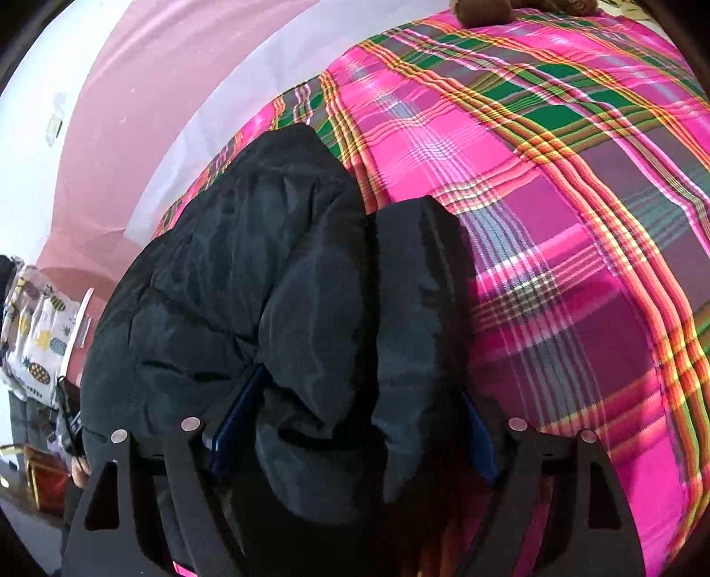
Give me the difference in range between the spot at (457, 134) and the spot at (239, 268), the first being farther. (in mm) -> 48
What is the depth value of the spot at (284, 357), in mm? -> 94
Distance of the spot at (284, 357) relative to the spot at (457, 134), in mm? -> 194
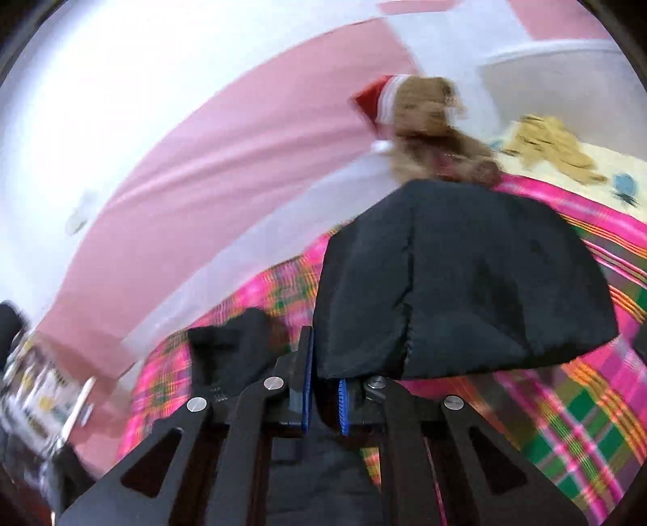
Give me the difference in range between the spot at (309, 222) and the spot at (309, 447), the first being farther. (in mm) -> 554
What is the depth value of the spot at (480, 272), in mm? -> 98
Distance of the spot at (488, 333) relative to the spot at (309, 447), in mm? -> 286
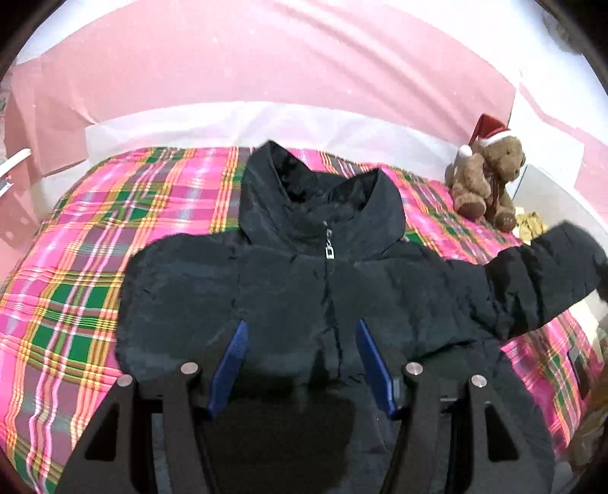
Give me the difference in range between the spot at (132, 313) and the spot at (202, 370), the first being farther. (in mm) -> 92
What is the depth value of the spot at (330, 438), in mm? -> 142
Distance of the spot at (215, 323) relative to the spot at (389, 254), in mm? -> 254
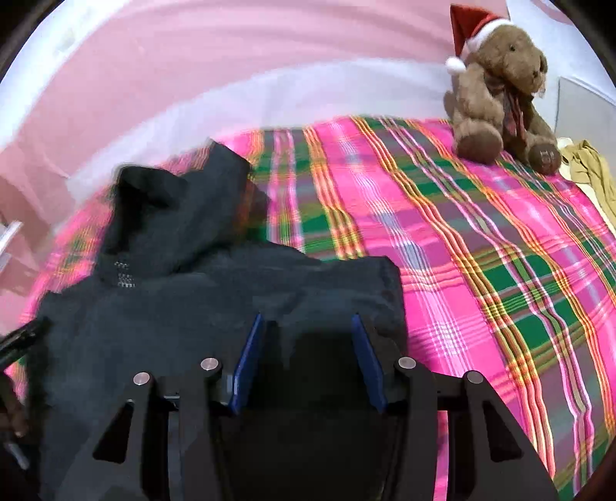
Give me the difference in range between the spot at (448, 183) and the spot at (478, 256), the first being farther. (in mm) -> 104
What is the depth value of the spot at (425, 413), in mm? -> 48
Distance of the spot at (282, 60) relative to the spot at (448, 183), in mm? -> 475
